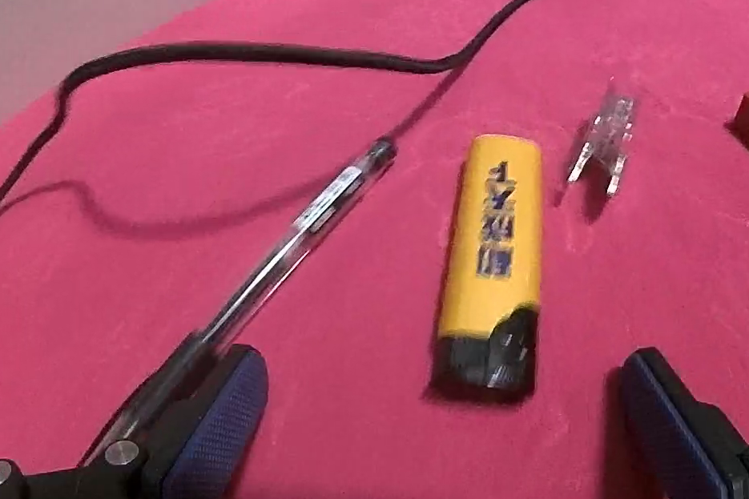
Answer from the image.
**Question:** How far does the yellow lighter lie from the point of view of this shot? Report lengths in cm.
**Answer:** 11.3 centimetres

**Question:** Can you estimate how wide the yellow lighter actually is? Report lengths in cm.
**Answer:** 2.3 centimetres

